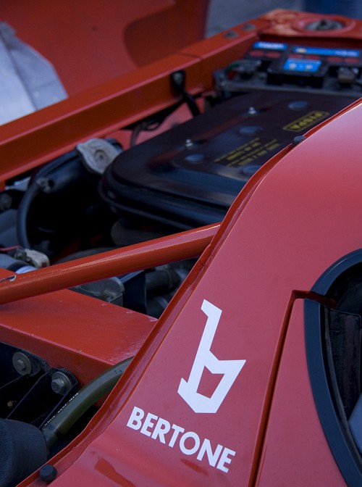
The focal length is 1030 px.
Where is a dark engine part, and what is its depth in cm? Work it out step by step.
Position in the image: (211, 158)
Opposite edges: (113, 208), (352, 97)
Apparent size = sqrt((352 - 113)^2 + (208 - 97)^2) = 264 px
True size: about 42.1 cm
Depth = focal length * true size / apparent size = 1030 * 42.1 / 264 = 164.3 cm
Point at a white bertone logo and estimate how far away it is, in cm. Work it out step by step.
Position in the image: (211, 366)
Opposite edges: (205, 411), (215, 306)
Apparent size = sqrt((215 - 205)^2 + (411 - 306)^2) = 105 px
True size: about 11.3 cm
Depth = focal length * true size / apparent size = 1030 * 11.3 / 105 = 110.8 cm
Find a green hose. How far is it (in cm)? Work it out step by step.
Position in the image: (82, 403)
Opposite edges: (45, 438), (132, 357)
Apparent size = sqrt((132 - 45)^2 + (438 - 357)^2) = 119 px
True size: about 14.4 cm
Depth = focal length * true size / apparent size = 1030 * 14.4 / 119 = 124.6 cm
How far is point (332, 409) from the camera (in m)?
1.052
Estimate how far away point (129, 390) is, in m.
1.156
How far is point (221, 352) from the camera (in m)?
1.116
